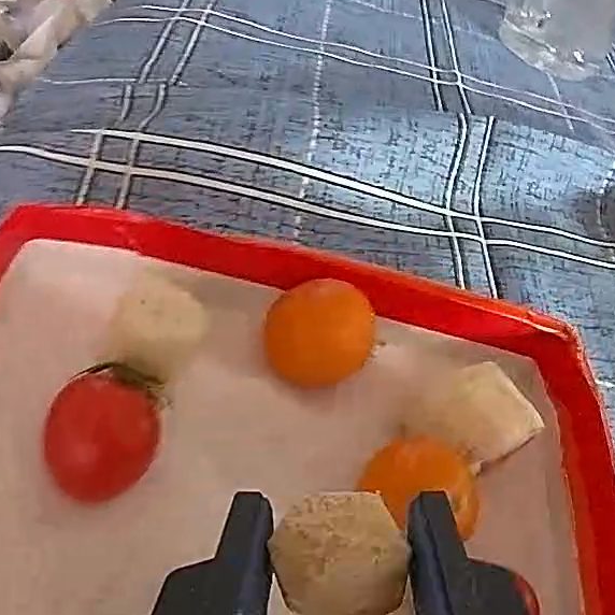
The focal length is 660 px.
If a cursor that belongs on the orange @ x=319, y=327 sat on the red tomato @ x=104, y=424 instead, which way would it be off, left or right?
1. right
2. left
2. left
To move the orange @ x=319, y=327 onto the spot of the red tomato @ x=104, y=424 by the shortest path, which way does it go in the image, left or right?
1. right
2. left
2. left
